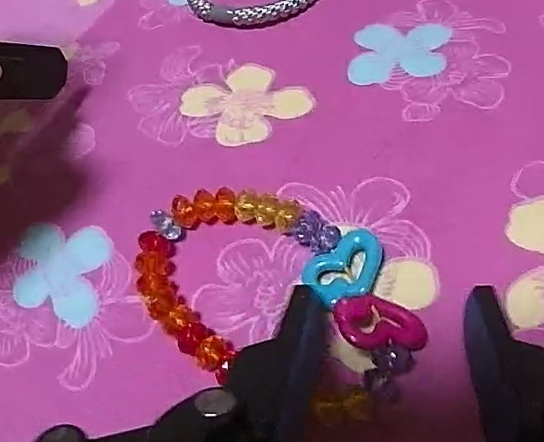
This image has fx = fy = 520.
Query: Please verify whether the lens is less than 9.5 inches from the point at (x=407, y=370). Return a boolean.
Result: true
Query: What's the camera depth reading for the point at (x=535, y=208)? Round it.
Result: 5 inches
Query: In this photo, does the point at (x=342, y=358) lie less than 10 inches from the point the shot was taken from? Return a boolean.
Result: true
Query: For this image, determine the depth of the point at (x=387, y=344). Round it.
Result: 5 inches
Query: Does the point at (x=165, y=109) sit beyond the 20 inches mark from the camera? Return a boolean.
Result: false
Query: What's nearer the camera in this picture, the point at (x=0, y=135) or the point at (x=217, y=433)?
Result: the point at (x=217, y=433)
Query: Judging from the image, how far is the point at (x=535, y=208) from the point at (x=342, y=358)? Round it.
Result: 3 inches
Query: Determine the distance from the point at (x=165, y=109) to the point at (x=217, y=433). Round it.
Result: 5 inches
